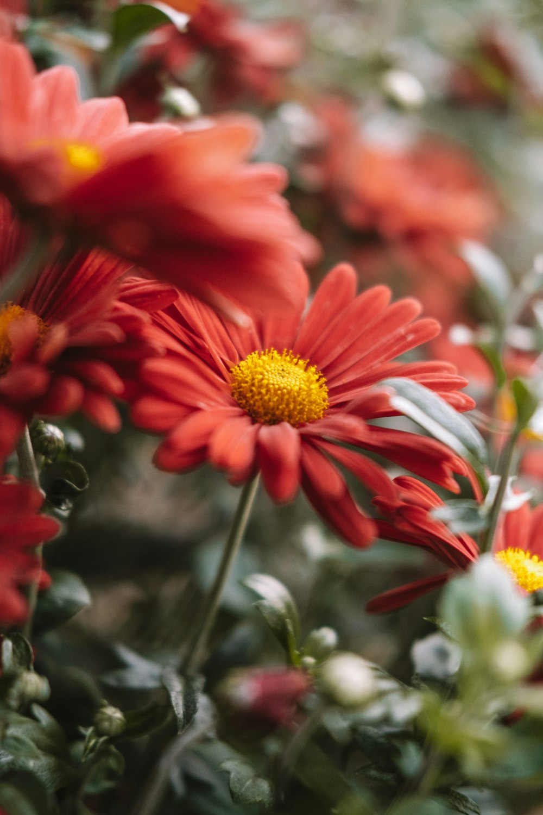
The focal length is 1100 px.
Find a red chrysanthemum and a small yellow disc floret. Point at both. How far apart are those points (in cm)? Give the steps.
Red chrysanthemum: pixel (296, 396), depth ≈ 19.9 cm
Small yellow disc floret: pixel (279, 388), depth ≈ 19.7 cm
Difference across the image ≈ 0.3 cm
Depth difference = 19.9 - 19.7 = 0.2 cm
Straight-line distance = sqrt(difference across the image^2 + depth difference^2) = sqrt(0.3^2 + 0.2^2) = 0.4 cm
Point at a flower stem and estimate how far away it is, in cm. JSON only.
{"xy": [35, 480], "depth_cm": 17.6}
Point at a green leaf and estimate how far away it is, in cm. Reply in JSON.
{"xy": [439, 419], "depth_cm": 17.2}
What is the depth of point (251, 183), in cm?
15.9
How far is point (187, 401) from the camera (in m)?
0.17
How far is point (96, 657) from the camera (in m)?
0.25
